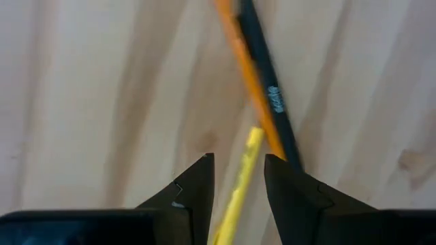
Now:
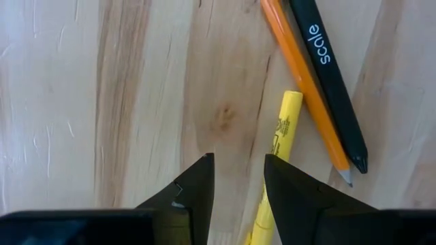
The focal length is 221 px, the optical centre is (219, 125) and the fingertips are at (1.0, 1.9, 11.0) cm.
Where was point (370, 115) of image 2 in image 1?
[308, 146]
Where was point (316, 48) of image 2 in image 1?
[272, 101]
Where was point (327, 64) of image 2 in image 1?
[280, 112]
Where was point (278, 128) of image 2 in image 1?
[245, 153]
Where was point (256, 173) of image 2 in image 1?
[226, 186]
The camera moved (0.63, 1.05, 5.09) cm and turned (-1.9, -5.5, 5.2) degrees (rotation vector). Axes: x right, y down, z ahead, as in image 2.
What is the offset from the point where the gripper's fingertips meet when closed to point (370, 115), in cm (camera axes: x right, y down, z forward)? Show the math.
In image 1: (308, 146)
Lens distortion: small
Corrected for the turn = (308, 146) rotated by (1.9, 5.5, -5.2) degrees = (335, 130)
Disparity in x = 335 - 370 = -35 px
Pixels from centre = 335 - 219 = 116 px
Depth = (focal length · move right - pixels from centre · move ahead) / disparity = (221 · 0.63 - 116 · 5.09) / (-35) = (139.23 - 590.44) / (-35) = -451.21 / (-35) = 12.9 cm
Right of the camera = (x - centre x) · depth / focal length = (370 - 219) · 12.9 / 221 = 8.8 cm
Down from the camera = (y - centre y) · depth / focal length = (115 - 125) · 12.9 / 221 = -0.6 cm
Offset = (right, down, depth) - fingertips = (8.8, -0.6, 12.9) - (1.0, 1.9, 11.0) = (7.8, -2.5, 1.9) cm
Would closing now pinch that exact spot? no
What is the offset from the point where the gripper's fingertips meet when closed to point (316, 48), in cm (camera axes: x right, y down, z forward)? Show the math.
In image 1: (272, 101)
Lens distortion: small
Corrected for the turn = (272, 101) rotated by (1.9, 5.5, -5.2) degrees = (292, 87)
Disparity in y = 87 - 48 = 39 px
Pixels from centre = 87 - 125 = -38 px
Depth = (focal length · move down - pixels from centre · move ahead) / disparity = (221 · 1.05 - (-38) · 5.09) / 39 = (232.05 - (-193.42)) / 39 = 425.47 / 39 = 10.9 cm
Right of the camera = (x - centre x) · depth / focal length = (316 - 219) · 10.9 / 221 = 4.8 cm
Down from the camera = (y - centre y) · depth / focal length = (48 - 125) · 10.9 / 221 = -3.8 cm
Offset = (right, down, depth) - fingertips = (4.8, -3.8, 10.9) - (1.0, 1.9, 11.0) = (3.8, -5.7, -0.1) cm
Would closing now pinch that exact spot? no
